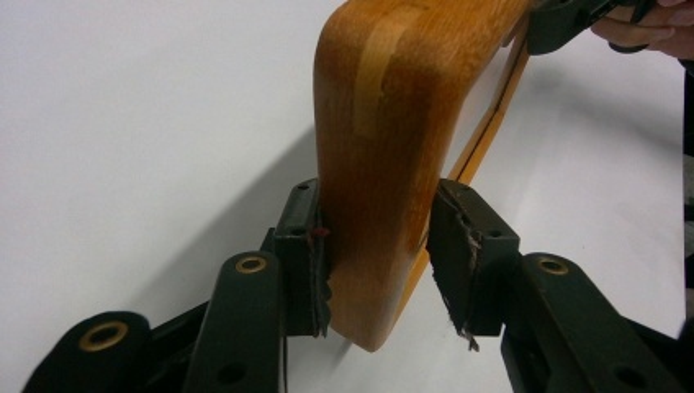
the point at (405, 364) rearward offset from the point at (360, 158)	8 cm.
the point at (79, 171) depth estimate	17 cm.
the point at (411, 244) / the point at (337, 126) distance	4 cm.
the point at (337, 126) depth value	7 cm.
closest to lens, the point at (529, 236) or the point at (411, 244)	The point at (411, 244).
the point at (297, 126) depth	21 cm.
